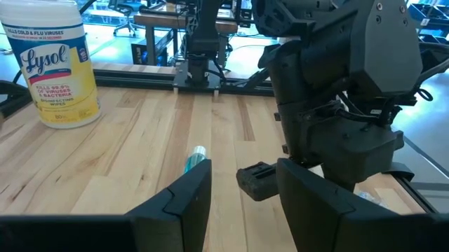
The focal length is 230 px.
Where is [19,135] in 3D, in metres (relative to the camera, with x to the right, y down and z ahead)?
(-0.368, 0.012, 0.400)

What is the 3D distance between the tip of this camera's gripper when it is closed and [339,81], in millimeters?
118

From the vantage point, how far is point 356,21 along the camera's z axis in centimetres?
15.3

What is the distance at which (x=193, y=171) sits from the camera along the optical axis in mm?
90

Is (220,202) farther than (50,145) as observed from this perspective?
No

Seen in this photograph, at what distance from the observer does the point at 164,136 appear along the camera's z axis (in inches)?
17.17

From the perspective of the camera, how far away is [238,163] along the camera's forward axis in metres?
0.386

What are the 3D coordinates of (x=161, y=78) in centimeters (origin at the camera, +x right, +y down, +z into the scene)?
(-17.9, -13.8, 63.4)

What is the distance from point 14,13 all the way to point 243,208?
0.424 m

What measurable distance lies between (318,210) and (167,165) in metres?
0.325

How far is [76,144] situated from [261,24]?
36.5 centimetres

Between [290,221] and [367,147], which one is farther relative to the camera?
[367,147]

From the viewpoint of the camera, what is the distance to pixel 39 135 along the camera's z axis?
1.327ft

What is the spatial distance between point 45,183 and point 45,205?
0.042 m

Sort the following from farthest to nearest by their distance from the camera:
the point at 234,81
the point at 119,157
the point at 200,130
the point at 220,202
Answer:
the point at 234,81
the point at 200,130
the point at 119,157
the point at 220,202

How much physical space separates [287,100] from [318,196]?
0.170 meters

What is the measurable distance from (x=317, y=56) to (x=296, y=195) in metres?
0.138

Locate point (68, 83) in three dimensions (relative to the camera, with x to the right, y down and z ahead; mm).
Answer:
(-270, -76, 386)

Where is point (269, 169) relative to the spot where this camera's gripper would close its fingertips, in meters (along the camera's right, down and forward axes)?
(0.034, 0.023, 0.121)

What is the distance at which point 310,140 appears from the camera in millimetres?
220

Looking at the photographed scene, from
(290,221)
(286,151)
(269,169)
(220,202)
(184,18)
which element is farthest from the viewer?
(184,18)

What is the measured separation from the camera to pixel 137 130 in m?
0.442

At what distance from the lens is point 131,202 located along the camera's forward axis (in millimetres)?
302

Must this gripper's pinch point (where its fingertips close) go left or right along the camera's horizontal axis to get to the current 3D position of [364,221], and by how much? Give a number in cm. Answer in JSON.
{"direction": "right", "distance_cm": 2.1}

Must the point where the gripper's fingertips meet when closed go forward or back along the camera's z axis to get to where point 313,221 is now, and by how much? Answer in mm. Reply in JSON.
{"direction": "back", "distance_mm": 37}

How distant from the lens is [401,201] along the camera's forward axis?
0.345 m

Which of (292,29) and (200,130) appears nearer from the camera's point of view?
(292,29)
